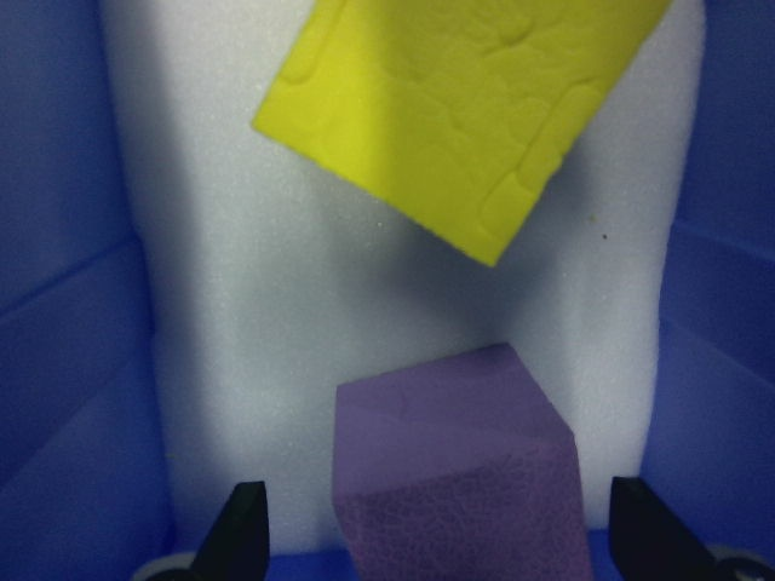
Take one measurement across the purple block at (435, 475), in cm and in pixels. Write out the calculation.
True span: about 5.9 cm
Opposite edges: (333, 488), (577, 458)
Apparent span = sqrt((577 - 333)^2 + (488 - 458)^2) = 246 px
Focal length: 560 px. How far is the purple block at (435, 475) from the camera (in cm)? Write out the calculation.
Distance from the camera = focal length * true span / apparent span = 560 * 5.9 / 246 = 13.4 cm
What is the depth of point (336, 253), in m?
0.175
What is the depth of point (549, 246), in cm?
17.9
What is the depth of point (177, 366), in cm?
18.1
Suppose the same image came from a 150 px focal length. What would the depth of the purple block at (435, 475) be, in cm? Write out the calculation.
Distance from the camera = focal length * true span / apparent span = 150 * 5.9 / 246 = 3.6 cm
